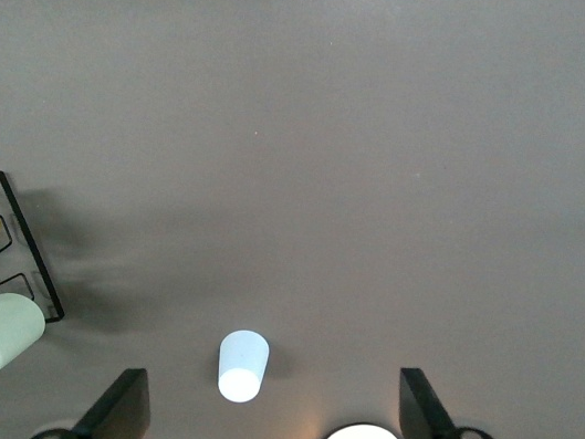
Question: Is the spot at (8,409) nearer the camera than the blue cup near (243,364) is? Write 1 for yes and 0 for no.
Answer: 0

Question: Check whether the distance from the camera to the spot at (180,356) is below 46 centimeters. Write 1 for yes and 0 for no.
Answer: 0

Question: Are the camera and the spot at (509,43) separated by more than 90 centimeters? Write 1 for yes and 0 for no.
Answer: 0

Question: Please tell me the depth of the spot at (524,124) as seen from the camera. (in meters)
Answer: Estimated at 0.561 meters.

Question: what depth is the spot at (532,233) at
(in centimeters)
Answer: It's about 61.2 centimeters away.

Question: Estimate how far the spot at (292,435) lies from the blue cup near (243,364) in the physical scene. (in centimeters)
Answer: Just about 23.3 centimeters.

